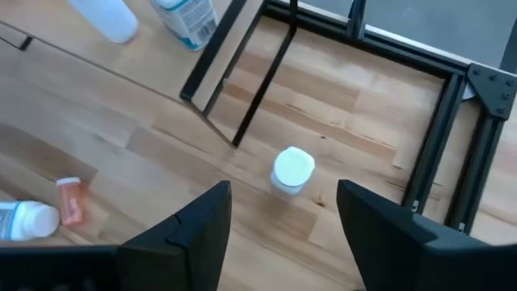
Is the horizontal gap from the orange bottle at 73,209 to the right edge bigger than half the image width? Yes.
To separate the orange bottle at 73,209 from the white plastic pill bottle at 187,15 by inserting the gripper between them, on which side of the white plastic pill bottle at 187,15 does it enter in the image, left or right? Left.
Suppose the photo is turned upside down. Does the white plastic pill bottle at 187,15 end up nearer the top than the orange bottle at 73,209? No.
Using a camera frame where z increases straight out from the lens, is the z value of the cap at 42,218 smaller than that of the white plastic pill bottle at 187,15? No.
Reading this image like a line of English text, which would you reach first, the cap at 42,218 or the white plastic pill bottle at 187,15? The cap.
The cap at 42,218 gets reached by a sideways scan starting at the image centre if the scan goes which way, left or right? Left.
